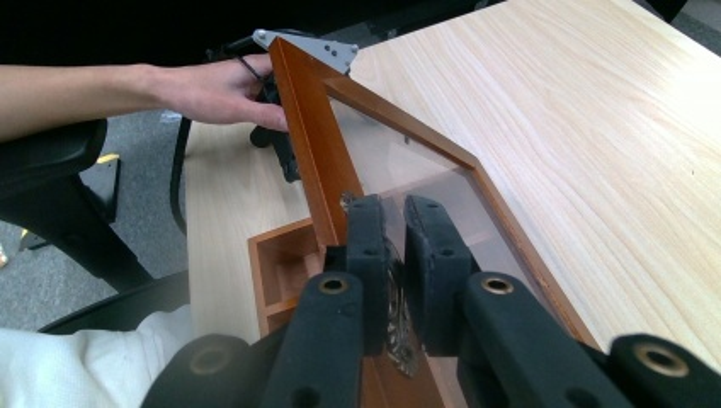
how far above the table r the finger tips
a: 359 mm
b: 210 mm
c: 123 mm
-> b: 210 mm
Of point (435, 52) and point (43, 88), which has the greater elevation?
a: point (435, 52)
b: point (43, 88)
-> b: point (43, 88)
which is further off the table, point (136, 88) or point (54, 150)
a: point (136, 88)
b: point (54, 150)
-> a: point (136, 88)
